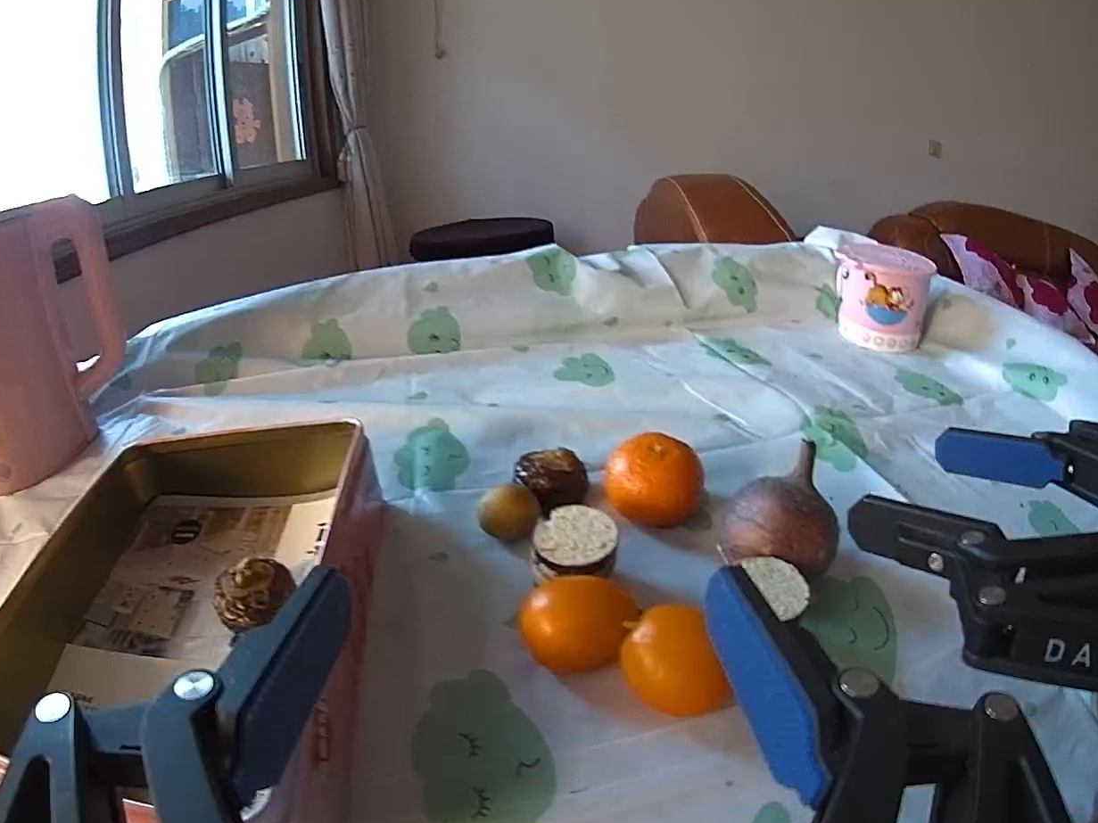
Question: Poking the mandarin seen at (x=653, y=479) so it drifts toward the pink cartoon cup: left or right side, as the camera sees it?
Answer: left

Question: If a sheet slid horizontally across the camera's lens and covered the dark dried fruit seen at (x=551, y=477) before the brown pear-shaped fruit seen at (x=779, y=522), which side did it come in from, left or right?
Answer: left

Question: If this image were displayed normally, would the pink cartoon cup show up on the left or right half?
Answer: right

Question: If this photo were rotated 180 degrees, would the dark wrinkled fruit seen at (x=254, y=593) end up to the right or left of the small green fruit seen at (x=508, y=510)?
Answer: right

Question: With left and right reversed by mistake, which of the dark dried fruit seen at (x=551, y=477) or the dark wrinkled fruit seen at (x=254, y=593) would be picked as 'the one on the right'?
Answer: the dark wrinkled fruit

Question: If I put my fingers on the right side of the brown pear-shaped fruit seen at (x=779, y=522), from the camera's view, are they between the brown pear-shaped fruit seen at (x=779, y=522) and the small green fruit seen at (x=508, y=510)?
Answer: no

